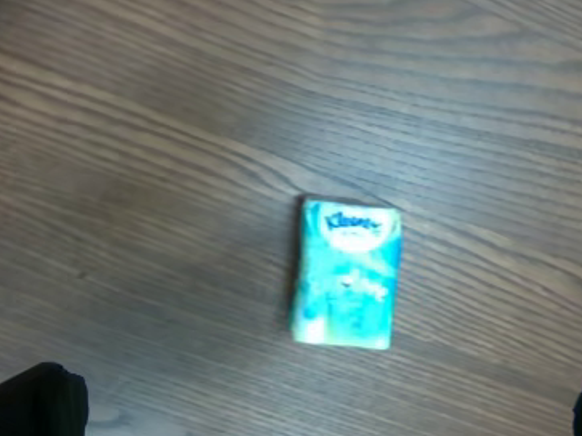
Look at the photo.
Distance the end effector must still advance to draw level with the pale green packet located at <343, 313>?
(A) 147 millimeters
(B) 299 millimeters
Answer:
A
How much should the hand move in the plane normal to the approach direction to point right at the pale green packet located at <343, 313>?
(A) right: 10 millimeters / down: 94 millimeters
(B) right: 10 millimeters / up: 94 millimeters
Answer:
A
